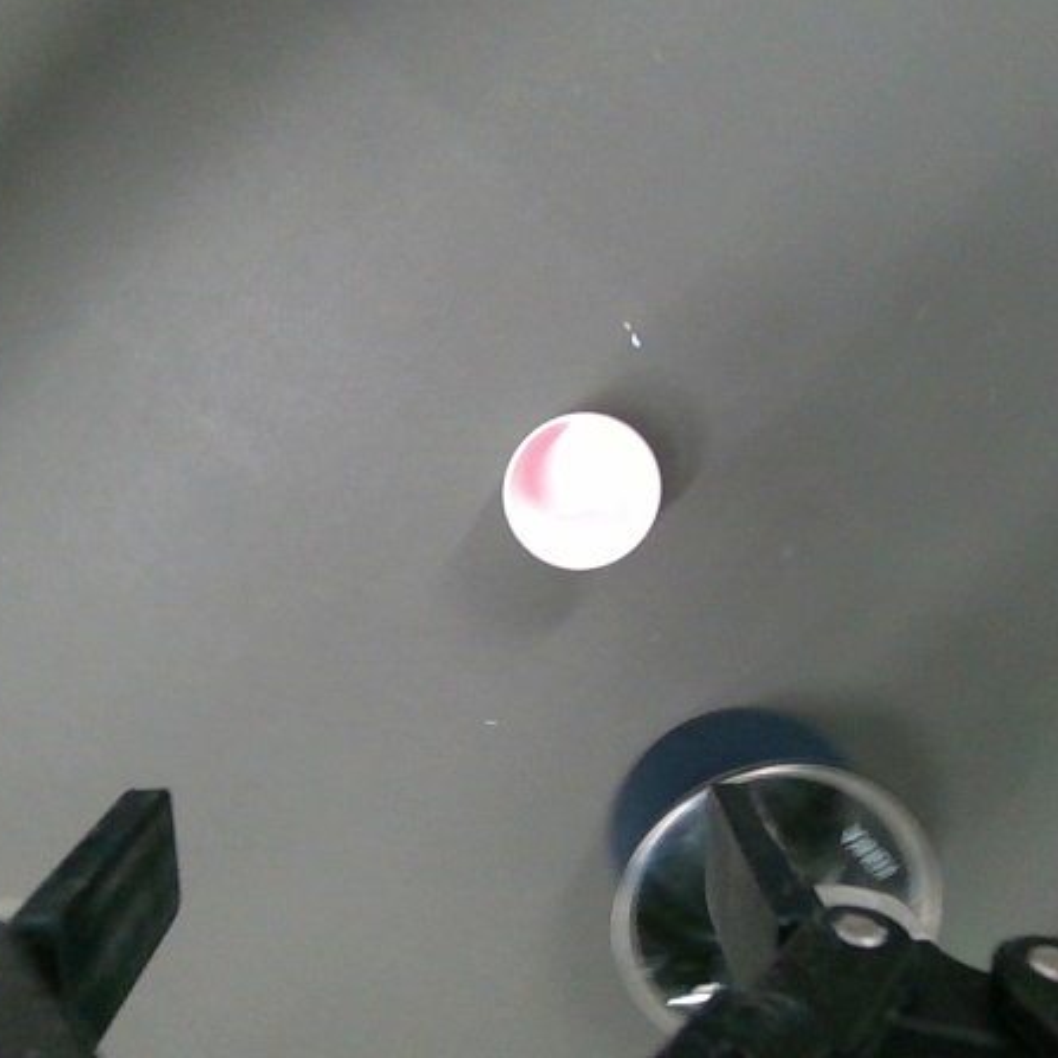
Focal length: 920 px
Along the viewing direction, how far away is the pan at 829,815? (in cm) It's roughly 47.5 centimetres from the lens.
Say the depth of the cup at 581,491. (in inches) 19.9 inches from the camera.
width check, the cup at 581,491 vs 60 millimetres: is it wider yes
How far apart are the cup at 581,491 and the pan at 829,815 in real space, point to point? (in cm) About 21.4 centimetres.
